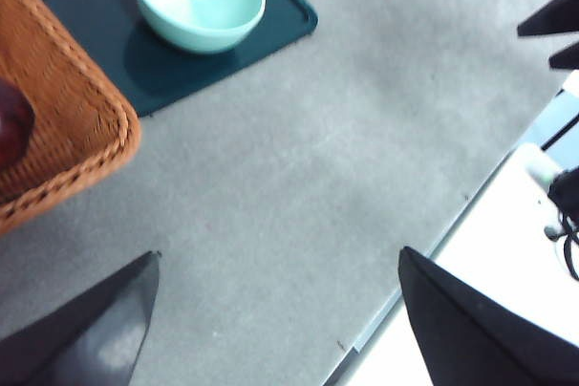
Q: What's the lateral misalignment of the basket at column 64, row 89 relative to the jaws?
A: Roughly 6.4 in left for the basket at column 64, row 89.
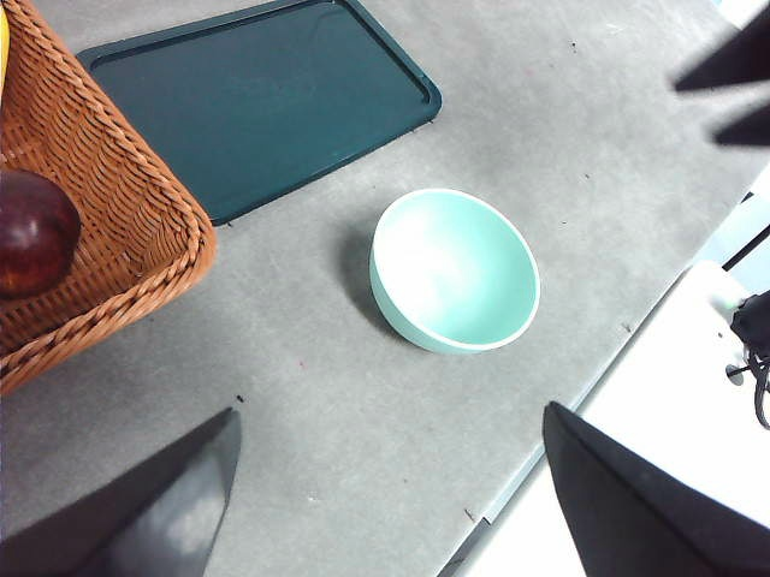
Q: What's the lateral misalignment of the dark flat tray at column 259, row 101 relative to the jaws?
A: Roughly 4.2 in left for the dark flat tray at column 259, row 101.
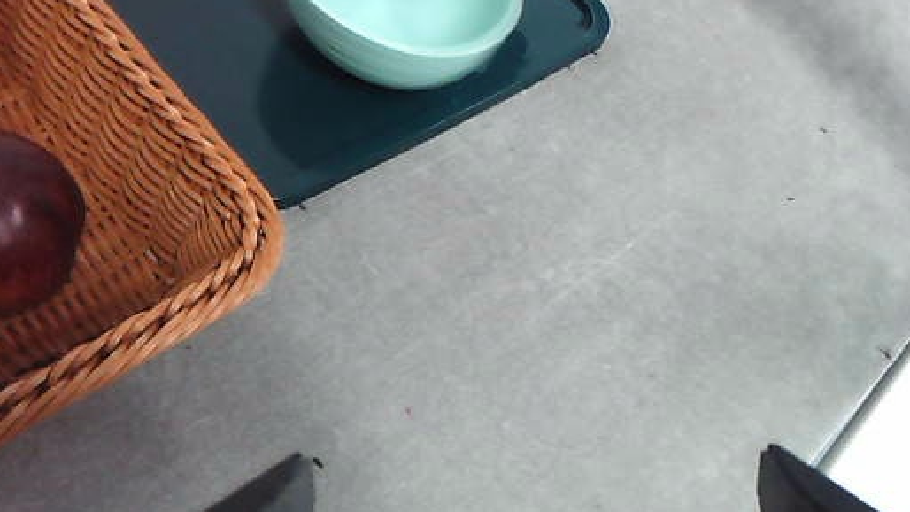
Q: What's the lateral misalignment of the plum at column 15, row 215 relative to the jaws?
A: Roughly 6.9 in left for the plum at column 15, row 215.
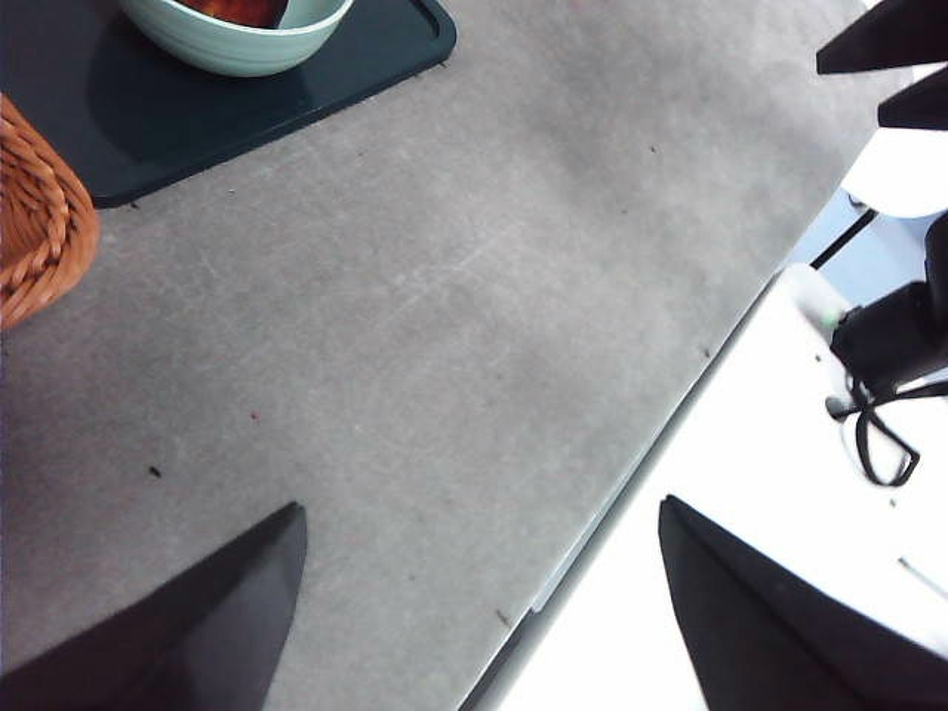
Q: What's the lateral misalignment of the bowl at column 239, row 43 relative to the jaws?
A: Roughly 4.4 in left for the bowl at column 239, row 43.
